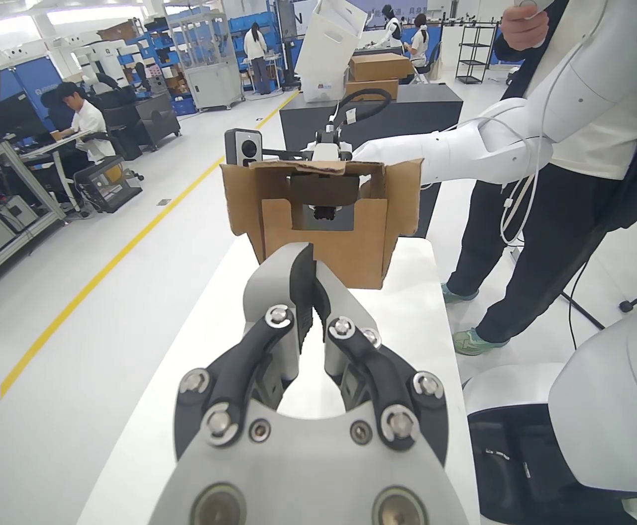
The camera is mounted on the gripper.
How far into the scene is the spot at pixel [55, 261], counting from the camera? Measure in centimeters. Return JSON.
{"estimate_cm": 192.8}

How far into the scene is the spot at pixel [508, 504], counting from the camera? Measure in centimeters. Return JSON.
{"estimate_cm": 54.6}

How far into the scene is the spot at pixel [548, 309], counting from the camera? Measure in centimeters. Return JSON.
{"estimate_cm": 118.9}

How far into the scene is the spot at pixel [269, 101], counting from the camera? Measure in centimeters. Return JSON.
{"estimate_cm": 528.5}

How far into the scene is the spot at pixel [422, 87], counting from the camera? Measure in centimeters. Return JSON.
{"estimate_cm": 107.0}

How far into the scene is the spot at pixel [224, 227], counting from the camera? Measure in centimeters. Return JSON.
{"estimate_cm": 198.4}

